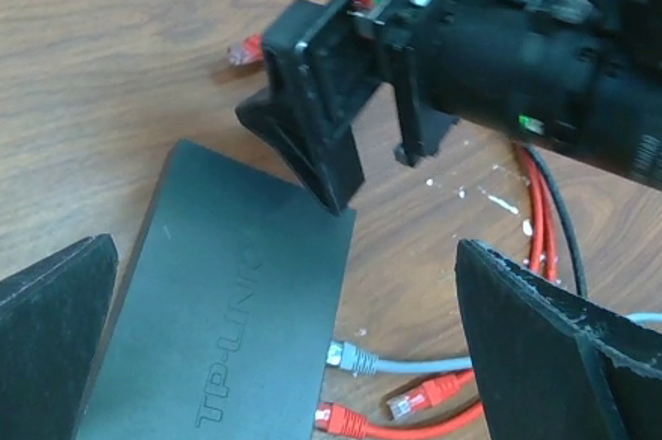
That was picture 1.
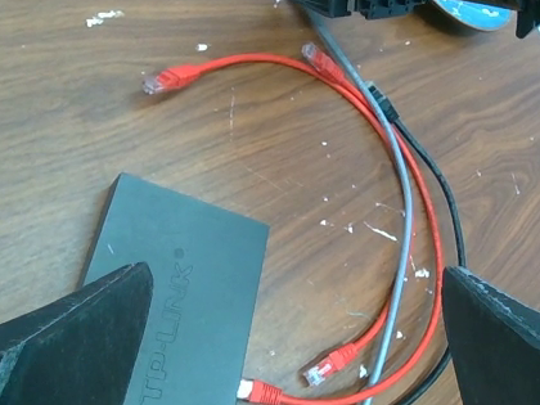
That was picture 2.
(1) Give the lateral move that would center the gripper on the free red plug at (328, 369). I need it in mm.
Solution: 13mm to the right
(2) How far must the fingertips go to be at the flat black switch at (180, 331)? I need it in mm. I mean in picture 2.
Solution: 158mm
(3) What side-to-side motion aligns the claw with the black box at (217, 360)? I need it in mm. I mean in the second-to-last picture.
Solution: 34mm to the left
